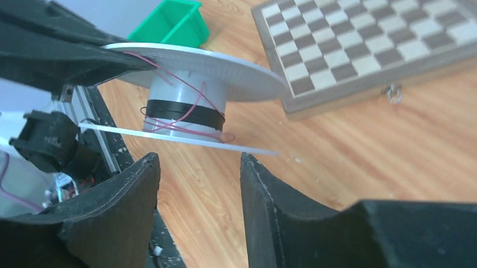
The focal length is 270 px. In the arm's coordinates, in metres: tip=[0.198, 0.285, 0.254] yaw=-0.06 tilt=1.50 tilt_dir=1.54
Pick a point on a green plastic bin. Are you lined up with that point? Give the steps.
Green plastic bin: pixel (177, 26)
Going straight down, the gripper lands at: (275, 248)
Gap right in the picture ≈ -0.119 m
Gap up in the picture ≈ 0.402 m
Picture right, in the arm's axes = (cos(yaw), sin(yaw)) = (cos(-0.06), sin(-0.06)) = (0.998, -0.060)
Picture up, in the arm's axes = (-sin(yaw), cos(yaw)) = (0.060, 0.998)
Move = gap right × picture right + gap up × picture up = -0.119 × (0.998, -0.060) + 0.402 × (0.060, 0.998) = (-0.095, 0.408) m
Goal = tip + move = (0.198, 0.285) + (-0.095, 0.408) = (0.103, 0.693) m
Distance to move = √((-0.095)² + 0.408²) = 0.419 m
Lined up (within 0.02 m)? 0.419 ≥ 0.02, so no
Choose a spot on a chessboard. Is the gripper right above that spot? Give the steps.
Chessboard: pixel (357, 33)
Going straight down, the gripper lands at: (275, 248)
Gap right in the picture ≈ 0.179 m
Gap up in the picture ≈ 0.295 m
Picture right, in the arm's axes = (cos(yaw), sin(yaw)) = (cos(-0.06), sin(-0.06)) = (0.998, -0.060)
Picture up, in the arm's axes = (-sin(yaw), cos(yaw)) = (0.060, 0.998)
Move = gap right × picture right + gap up × picture up = 0.179 × (0.998, -0.060) + 0.295 × (0.060, 0.998) = (0.196, 0.284) m
Goal = tip + move = (0.198, 0.285) + (0.196, 0.284) = (0.394, 0.569) m
Distance to move = √(0.196² + 0.284²) = 0.345 m
Lined up (within 0.02 m)? 0.345 ≥ 0.02, so no
